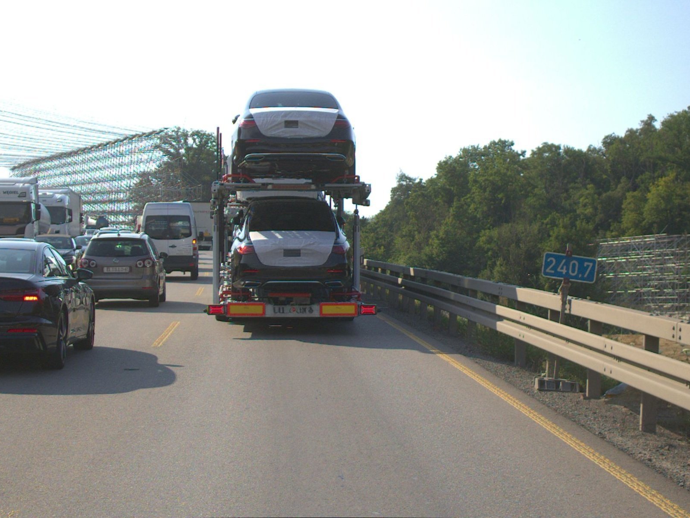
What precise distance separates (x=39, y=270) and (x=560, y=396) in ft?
18.0

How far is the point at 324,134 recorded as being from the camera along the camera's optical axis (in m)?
21.5

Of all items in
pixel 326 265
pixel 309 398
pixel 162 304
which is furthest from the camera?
pixel 162 304

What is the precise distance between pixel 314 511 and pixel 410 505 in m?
0.59

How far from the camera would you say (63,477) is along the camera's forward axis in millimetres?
9251

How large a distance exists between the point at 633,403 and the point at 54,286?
20.2 ft

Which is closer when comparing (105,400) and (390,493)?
(390,493)

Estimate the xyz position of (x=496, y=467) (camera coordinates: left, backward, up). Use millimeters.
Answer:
(-1026, -10025, -1399)

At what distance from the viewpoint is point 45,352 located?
15213 mm

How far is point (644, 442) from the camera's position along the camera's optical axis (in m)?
11.7

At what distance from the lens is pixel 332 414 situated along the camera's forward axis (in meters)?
12.7

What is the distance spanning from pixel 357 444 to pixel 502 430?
5.11 ft

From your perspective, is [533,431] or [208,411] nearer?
[533,431]

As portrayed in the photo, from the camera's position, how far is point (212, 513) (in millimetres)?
8227

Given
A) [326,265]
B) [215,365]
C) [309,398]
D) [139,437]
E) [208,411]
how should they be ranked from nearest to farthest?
[139,437] → [208,411] → [309,398] → [215,365] → [326,265]

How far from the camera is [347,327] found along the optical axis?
2416 cm

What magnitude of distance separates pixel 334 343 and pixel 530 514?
1254 cm

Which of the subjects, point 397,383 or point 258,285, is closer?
point 397,383

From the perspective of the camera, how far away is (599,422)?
12.7 meters

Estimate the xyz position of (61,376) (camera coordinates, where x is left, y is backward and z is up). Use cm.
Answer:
(303, -1579, -125)

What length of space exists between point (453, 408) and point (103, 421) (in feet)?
10.3

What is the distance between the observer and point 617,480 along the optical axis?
944 centimetres

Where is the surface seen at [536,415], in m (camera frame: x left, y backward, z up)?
(-1.64, -12.71, -1.33)
